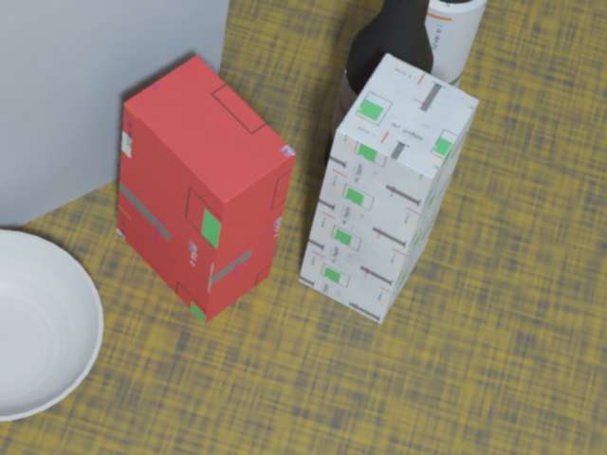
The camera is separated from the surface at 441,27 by 126.7 centimetres.
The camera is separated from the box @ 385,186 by 112.5 centimetres.
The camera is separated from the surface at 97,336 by 118.8 centimetres.
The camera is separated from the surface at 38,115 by 116.2 centimetres.
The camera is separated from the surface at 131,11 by 112.8 centimetres.
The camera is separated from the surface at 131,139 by 115.9 centimetres.
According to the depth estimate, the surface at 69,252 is 126.4 centimetres from the camera.
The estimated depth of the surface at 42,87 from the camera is 113.7 centimetres.
